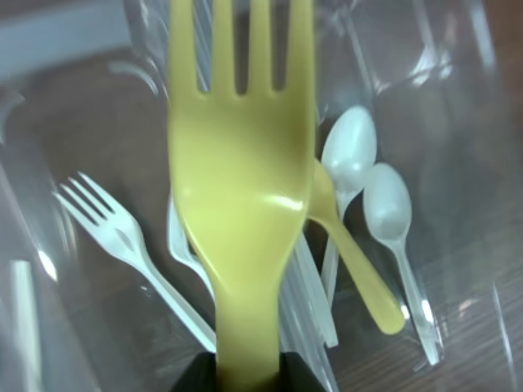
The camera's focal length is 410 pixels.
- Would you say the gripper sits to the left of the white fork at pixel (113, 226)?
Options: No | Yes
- No
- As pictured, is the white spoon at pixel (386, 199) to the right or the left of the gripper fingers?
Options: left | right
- right
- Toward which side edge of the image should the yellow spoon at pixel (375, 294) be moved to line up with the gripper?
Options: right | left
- left
